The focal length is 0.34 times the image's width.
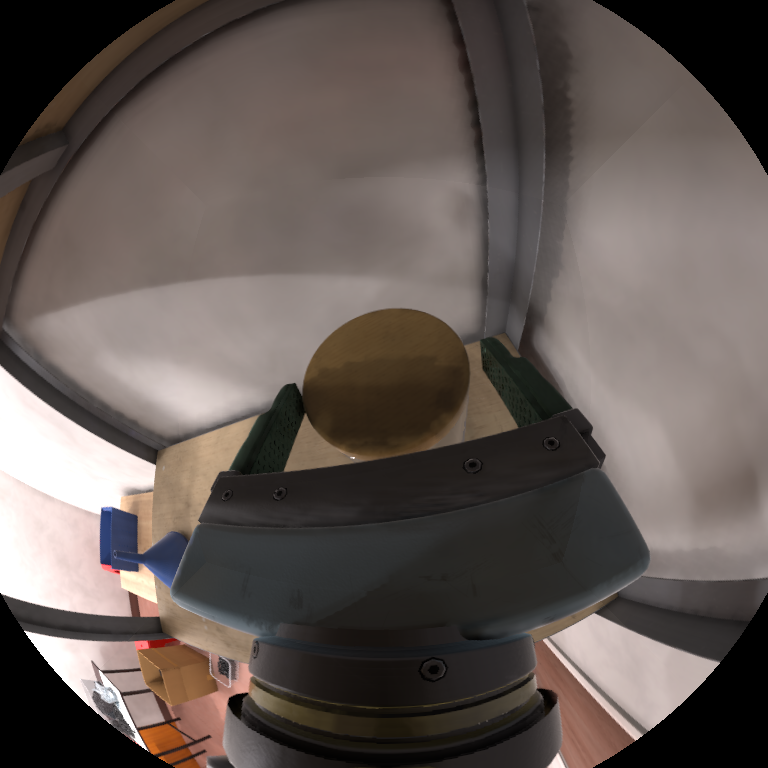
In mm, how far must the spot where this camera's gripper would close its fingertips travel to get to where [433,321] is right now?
43

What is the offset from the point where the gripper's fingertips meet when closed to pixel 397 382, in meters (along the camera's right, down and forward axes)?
(0.005, 0.004, -0.013)

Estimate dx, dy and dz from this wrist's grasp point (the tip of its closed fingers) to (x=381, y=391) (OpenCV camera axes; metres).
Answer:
(-0.004, 0.009, -0.013)

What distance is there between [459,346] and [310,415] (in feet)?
0.301

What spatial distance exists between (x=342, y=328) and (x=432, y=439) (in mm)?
95

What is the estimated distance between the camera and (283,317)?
27.7 cm

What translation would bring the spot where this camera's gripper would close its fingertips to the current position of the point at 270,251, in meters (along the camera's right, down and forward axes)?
(-0.109, -0.119, 0.057)

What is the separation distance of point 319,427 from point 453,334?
9.2 cm

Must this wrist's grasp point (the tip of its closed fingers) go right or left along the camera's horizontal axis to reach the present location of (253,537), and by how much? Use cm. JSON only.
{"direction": "left", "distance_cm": 3.4}

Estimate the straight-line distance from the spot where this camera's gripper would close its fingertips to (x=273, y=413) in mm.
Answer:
68

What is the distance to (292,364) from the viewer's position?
34.3 cm

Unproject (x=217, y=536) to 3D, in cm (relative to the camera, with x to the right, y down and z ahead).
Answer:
(-4.4, 4.1, 5.2)

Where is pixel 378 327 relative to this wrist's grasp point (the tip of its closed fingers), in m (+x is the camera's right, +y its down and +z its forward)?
(-0.006, -0.031, 0.012)

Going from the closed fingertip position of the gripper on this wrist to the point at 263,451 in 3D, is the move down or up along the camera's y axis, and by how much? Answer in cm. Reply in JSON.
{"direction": "down", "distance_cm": 3.5}

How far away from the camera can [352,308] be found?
291mm

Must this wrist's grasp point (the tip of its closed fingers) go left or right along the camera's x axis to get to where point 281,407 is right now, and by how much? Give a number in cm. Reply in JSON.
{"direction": "left", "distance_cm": 5.7}

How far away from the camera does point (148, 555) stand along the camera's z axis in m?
0.222

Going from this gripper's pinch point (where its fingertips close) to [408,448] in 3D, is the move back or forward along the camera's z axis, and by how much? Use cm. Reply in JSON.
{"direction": "back", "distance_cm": 3.1}

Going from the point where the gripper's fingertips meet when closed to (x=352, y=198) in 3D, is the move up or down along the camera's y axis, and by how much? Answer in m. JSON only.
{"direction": "up", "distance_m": 0.155}

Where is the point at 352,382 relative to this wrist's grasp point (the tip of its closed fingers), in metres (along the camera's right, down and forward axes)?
(-0.020, 0.004, -0.006)
